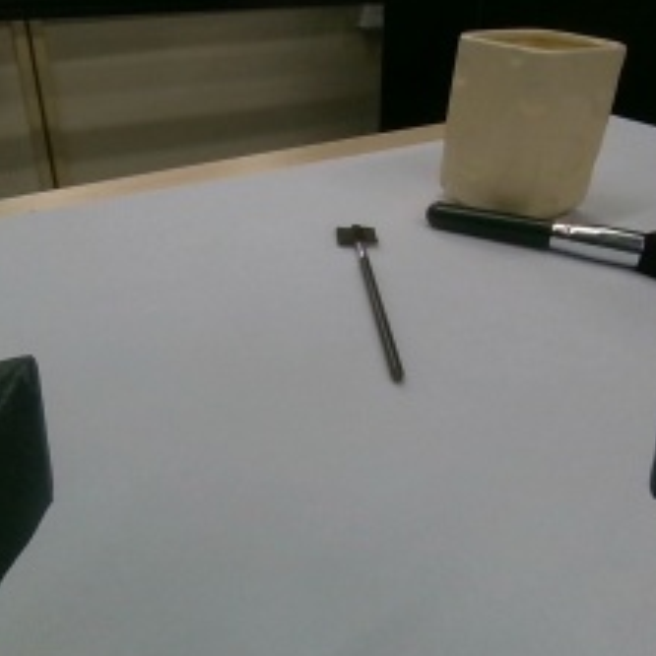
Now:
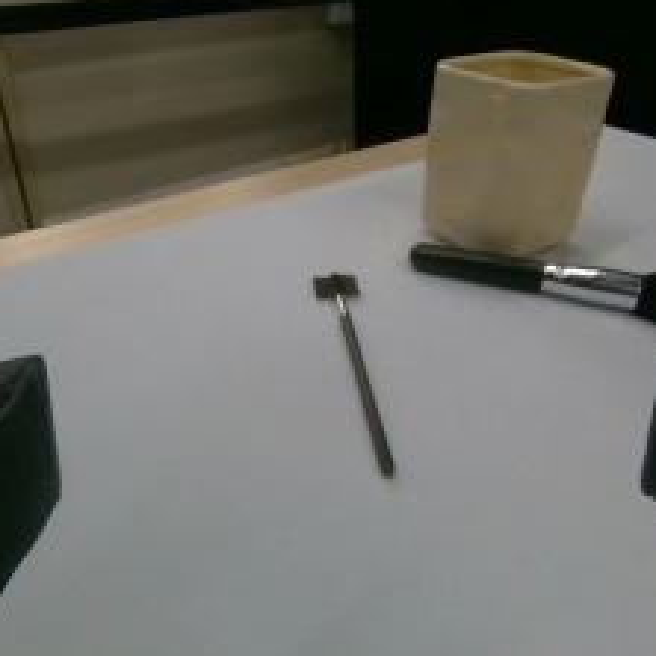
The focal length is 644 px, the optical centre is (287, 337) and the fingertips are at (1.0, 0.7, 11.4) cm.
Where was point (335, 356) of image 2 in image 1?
[354, 295]
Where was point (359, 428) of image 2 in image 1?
[373, 351]
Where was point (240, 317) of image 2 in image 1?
[265, 259]
